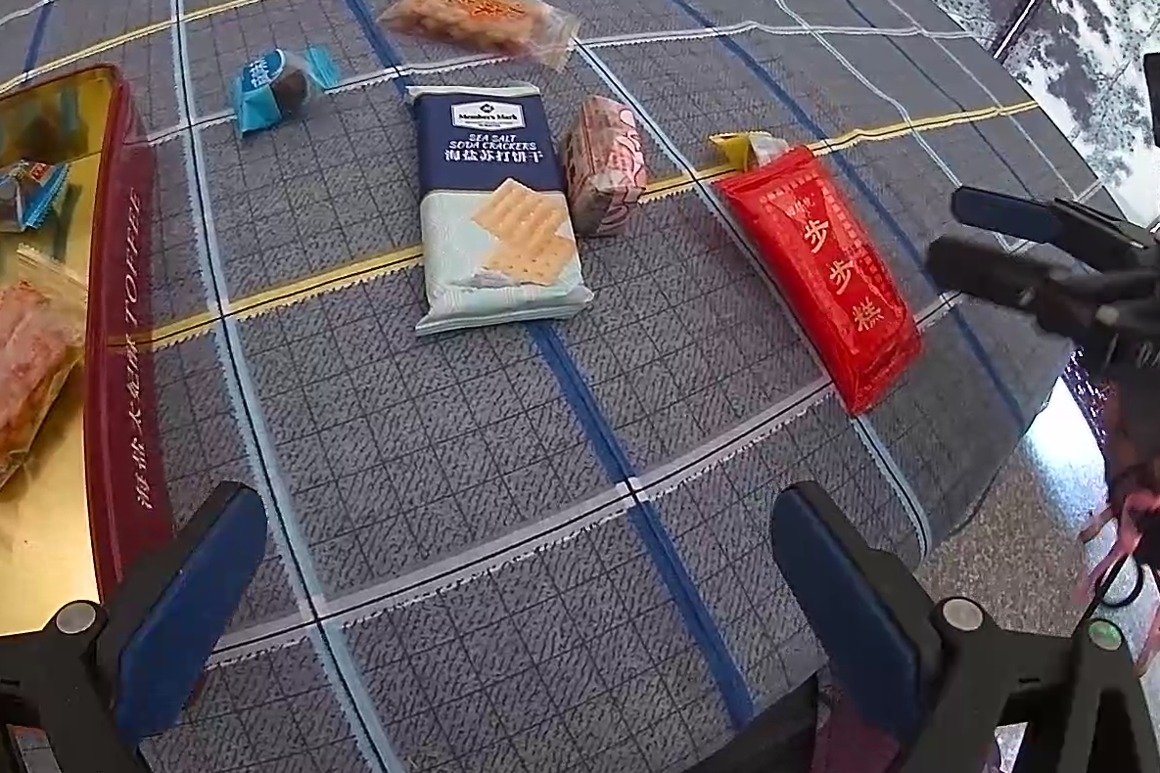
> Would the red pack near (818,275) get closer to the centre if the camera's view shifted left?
no
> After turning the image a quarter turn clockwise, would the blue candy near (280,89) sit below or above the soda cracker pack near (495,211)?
above
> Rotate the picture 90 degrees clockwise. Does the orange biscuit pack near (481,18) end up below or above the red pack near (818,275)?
above
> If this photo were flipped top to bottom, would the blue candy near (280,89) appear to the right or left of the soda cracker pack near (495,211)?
left
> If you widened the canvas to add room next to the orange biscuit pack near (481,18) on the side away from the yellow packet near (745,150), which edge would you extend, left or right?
left
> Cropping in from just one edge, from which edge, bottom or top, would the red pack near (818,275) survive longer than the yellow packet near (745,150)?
top
